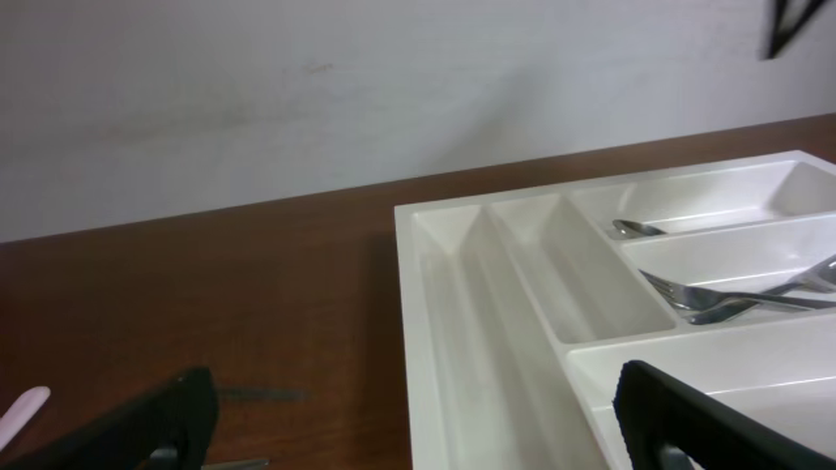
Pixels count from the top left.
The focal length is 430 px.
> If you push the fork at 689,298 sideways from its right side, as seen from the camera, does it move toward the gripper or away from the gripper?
Toward the gripper.
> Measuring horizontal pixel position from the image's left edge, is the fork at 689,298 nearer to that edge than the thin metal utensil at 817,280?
Yes.
